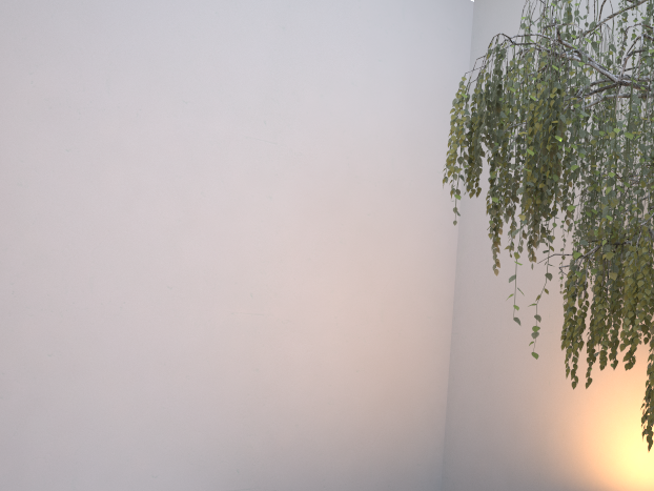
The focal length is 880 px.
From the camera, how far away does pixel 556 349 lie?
4.66m

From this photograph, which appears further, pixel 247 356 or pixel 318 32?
pixel 318 32

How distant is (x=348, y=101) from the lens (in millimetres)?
5124

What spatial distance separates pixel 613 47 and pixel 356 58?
198cm

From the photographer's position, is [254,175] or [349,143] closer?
[254,175]

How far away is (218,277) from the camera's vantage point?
462 centimetres

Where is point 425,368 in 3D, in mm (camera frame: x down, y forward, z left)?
(723, 5272, -568)

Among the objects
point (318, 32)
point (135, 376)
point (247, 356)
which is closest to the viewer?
point (135, 376)

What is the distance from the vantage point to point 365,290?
5.08 meters

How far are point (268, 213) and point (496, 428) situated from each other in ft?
5.63

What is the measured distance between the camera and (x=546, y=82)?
9.70 ft

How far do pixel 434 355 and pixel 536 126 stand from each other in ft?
8.78

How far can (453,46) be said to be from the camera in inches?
220

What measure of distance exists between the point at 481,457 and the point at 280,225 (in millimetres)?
1727

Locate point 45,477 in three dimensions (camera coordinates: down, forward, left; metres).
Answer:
(1.00, 4.12, 1.14)

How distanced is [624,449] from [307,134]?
2358 millimetres

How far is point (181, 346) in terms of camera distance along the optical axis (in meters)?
4.49

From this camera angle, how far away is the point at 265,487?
4.65 meters

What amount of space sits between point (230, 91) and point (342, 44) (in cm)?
74

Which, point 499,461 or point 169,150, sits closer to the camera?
point 169,150

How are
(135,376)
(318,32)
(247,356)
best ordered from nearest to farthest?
1. (135,376)
2. (247,356)
3. (318,32)

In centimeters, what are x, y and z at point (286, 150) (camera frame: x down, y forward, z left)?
(-48, 489, 20)

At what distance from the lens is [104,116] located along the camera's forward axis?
14.5 feet
